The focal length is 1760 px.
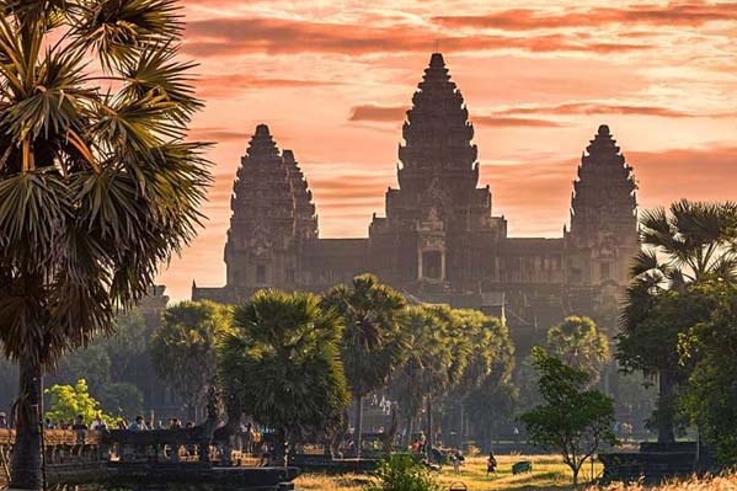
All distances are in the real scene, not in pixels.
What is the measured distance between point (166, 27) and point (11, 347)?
541 centimetres

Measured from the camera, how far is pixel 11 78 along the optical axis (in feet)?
85.5

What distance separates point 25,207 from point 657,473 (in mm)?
49225

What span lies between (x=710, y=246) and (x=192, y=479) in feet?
87.5

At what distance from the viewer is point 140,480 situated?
51.3 meters

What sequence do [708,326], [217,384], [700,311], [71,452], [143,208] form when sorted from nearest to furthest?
[143,208] → [708,326] → [71,452] → [700,311] → [217,384]

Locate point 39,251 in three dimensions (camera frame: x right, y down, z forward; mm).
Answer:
(-4687, 87, 25101)

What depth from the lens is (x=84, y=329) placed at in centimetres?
2621

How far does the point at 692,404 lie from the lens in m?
48.9

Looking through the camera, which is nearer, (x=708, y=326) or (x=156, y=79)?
(x=156, y=79)

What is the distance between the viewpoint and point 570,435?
207 feet

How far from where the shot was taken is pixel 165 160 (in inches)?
1016

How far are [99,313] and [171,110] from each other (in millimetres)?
3232

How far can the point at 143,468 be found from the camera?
170 ft

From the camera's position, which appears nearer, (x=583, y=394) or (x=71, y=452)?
(x=71, y=452)

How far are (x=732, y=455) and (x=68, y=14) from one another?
21.4 m

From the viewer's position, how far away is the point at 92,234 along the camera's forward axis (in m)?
25.6

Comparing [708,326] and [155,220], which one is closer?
[155,220]

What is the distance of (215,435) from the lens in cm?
6022

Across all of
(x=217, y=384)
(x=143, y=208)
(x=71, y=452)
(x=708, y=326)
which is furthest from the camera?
(x=217, y=384)

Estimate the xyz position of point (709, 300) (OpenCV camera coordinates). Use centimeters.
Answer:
(1229, 200, 6373)

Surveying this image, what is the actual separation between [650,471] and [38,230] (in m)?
48.8

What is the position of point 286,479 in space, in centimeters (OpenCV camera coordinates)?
(-249, 707, 5315)
